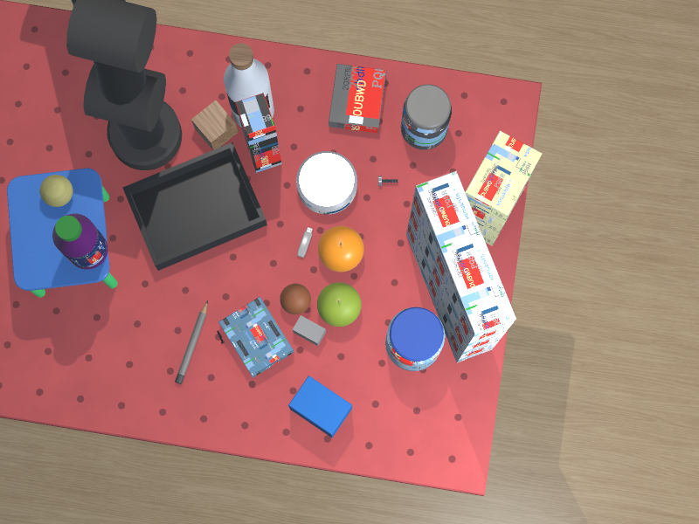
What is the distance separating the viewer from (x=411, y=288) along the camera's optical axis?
188.0 centimetres

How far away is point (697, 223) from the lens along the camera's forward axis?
2765 millimetres

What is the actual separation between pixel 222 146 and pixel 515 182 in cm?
42.7

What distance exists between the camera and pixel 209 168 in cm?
191.1

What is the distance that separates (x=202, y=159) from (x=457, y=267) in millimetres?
457

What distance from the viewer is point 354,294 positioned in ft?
6.00

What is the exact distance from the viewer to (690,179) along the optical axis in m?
2.78

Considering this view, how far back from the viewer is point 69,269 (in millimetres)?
1781

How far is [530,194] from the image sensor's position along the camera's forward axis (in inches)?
109.31

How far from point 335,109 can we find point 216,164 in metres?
0.19

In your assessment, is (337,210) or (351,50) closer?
(337,210)

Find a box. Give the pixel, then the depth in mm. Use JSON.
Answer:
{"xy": [320, 406], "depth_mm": 1782}

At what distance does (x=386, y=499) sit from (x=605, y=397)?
1.586 feet

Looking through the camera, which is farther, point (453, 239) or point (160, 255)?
point (160, 255)

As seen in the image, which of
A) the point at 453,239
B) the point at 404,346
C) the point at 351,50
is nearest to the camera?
the point at 453,239

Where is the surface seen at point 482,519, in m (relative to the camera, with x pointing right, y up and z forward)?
(0.262, -0.505, 2.646)

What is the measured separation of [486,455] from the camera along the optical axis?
72.21 inches

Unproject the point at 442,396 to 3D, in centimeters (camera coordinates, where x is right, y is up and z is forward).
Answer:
(12.8, -18.5, 185.0)
